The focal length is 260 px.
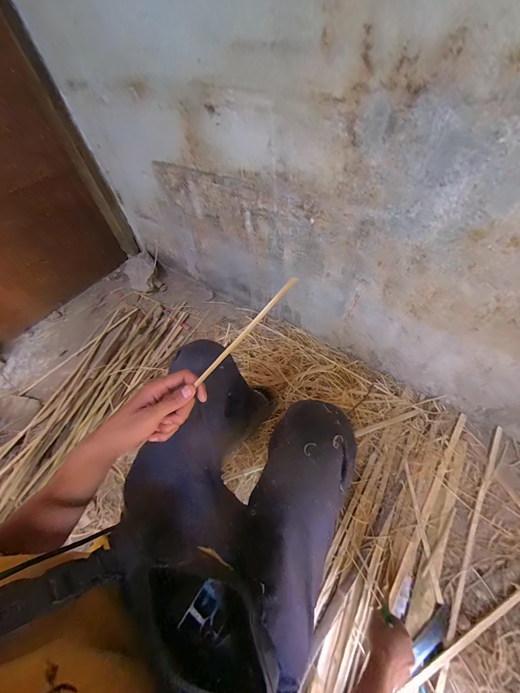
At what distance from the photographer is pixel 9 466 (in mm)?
915

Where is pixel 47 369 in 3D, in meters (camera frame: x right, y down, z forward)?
(-0.933, 0.099, 1.151)

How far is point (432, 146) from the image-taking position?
49.1cm

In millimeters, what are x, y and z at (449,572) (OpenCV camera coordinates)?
(504, 600, 696)

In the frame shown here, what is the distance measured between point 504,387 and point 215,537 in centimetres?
87.4

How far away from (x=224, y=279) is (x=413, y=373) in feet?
2.915

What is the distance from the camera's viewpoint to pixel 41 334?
1.287 metres

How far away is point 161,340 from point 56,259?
2.050ft

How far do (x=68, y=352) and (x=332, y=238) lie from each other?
3.828ft

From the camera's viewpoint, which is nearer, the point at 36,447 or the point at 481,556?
the point at 481,556

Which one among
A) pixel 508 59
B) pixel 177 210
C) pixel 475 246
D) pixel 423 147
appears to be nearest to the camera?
pixel 508 59

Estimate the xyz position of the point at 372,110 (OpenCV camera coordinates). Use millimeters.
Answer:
(215, -452, 502)

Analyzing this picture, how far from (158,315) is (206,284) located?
283mm

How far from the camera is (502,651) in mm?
607

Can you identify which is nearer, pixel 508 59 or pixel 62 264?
pixel 508 59

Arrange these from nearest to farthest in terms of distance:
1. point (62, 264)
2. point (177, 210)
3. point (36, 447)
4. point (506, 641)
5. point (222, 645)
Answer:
point (222, 645) < point (506, 641) < point (36, 447) < point (177, 210) < point (62, 264)

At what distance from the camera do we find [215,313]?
1241mm

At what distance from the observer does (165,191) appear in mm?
1068

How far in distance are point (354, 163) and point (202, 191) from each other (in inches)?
21.10

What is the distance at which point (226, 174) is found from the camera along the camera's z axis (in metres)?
0.820

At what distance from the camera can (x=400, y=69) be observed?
1.478 feet

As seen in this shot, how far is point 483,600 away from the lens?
663 millimetres

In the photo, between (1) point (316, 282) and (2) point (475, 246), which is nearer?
(2) point (475, 246)
